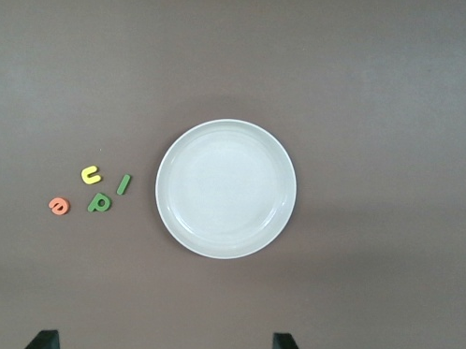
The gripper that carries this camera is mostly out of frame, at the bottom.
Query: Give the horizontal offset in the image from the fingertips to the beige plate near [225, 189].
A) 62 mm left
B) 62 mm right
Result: B
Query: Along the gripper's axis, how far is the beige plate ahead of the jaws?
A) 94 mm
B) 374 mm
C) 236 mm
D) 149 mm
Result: B
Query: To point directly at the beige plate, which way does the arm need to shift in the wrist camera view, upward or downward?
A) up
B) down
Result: A
